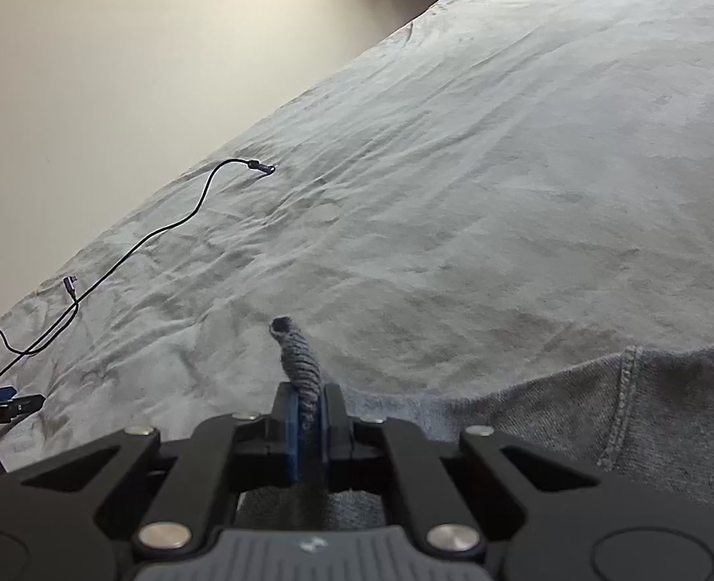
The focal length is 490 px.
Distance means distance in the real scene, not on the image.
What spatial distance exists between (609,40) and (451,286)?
0.485m

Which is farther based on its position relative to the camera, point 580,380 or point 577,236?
point 577,236

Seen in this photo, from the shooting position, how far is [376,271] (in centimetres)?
34.4

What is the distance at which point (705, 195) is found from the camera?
0.243 meters

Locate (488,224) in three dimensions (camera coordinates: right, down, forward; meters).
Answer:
(0.091, -0.045, 0.328)

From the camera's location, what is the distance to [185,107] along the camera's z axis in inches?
57.45

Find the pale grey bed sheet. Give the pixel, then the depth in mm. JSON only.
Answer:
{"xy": [536, 154], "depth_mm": 375}

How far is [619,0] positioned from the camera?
667mm

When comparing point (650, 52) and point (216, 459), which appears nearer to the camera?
point (216, 459)

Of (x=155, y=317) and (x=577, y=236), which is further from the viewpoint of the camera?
(x=155, y=317)

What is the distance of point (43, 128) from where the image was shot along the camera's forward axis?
1.174 meters

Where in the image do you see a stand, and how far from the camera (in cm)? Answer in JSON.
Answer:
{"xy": [8, 408], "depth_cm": 40.5}

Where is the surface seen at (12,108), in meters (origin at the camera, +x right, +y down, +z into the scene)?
(-0.988, -0.527, 1.100)

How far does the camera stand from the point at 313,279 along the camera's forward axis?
0.374 meters

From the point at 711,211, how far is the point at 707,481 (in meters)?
0.172

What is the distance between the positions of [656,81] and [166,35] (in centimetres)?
148.2

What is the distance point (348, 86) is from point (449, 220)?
2.250 feet

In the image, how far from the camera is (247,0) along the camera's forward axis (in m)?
1.531

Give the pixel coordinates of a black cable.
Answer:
[175,226]

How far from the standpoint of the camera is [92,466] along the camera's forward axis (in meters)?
0.074

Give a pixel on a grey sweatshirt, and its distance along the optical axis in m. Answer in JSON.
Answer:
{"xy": [636, 432], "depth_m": 0.160}
